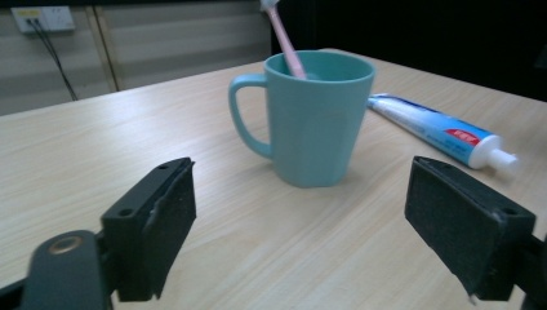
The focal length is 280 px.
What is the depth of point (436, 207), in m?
0.08
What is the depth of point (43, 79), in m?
1.11
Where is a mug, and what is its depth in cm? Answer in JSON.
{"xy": [316, 106], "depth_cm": 19.7}
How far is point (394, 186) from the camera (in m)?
0.26
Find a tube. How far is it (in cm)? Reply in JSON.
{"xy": [470, 144], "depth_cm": 27.1}
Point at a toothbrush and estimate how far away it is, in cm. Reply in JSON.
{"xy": [294, 70], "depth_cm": 23.0}
